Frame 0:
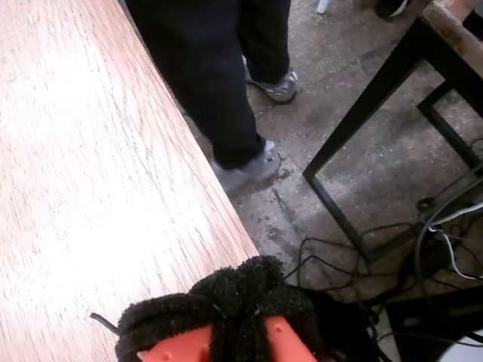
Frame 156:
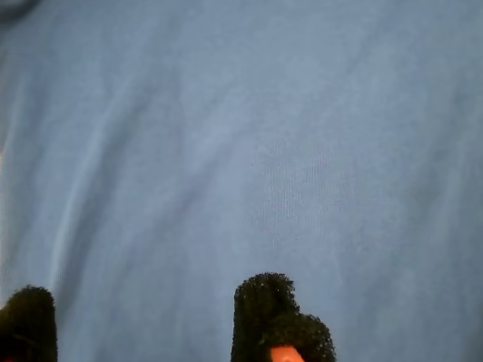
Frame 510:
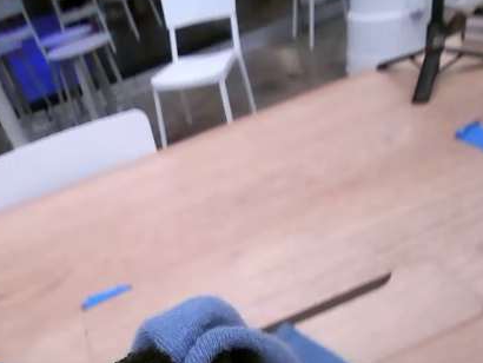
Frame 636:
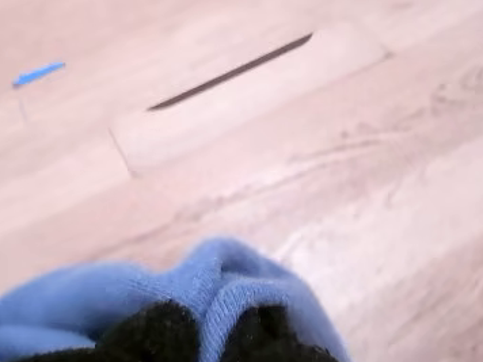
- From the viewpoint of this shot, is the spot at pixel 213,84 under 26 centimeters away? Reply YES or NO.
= NO
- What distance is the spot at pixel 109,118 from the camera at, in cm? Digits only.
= 51.5
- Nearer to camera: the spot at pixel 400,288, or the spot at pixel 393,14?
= spot at pixel 400,288
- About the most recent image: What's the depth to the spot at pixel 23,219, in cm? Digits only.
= 44.4
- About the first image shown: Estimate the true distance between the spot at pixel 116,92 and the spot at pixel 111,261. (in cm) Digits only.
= 8.8
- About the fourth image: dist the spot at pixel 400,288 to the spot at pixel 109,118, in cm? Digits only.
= 34.0
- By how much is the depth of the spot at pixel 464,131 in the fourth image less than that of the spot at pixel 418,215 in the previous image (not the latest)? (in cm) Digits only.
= 12.7
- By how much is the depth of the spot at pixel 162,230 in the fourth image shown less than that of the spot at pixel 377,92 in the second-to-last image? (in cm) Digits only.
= 50.5
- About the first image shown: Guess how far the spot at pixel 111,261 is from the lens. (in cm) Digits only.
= 12.0
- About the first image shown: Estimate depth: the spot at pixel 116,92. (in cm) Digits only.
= 13.9
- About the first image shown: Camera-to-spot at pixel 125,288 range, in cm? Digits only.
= 11.7
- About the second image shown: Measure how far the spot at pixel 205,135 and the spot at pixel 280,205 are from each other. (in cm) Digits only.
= 6.7
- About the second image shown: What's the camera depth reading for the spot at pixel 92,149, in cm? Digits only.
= 19.8
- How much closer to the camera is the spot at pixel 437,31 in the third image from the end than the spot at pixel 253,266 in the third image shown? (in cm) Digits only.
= 33.8
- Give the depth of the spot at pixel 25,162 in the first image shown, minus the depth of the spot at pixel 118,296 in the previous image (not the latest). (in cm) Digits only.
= -39.9
